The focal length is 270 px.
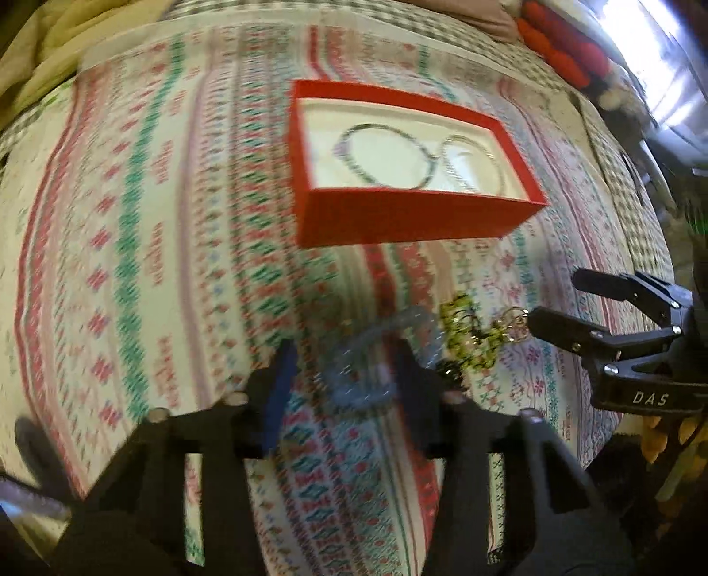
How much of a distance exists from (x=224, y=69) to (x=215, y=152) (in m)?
0.131

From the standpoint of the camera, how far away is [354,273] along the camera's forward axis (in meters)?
0.163

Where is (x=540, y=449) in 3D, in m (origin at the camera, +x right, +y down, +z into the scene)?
(0.053, 0.045, 0.047)

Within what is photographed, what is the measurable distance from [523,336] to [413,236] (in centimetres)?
12.7

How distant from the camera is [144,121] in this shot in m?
0.156

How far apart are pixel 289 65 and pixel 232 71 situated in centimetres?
6.4

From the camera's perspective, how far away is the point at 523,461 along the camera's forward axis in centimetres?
4.7

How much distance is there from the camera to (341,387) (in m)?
0.142

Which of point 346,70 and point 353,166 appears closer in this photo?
point 353,166

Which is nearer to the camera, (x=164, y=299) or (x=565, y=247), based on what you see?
(x=164, y=299)

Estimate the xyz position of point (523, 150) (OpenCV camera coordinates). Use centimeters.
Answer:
(22.9, -16.4, 26.1)

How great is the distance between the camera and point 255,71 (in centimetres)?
19.7

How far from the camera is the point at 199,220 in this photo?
0.476 ft

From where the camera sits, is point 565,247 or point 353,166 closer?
point 353,166

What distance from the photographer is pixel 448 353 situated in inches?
6.45

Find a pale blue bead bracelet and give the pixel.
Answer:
(376, 354)

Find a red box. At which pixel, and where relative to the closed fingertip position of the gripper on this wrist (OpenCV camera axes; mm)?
[411, 221], offset (40, -68, 20)

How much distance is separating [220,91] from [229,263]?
0.162 m

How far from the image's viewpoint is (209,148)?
0.161 metres
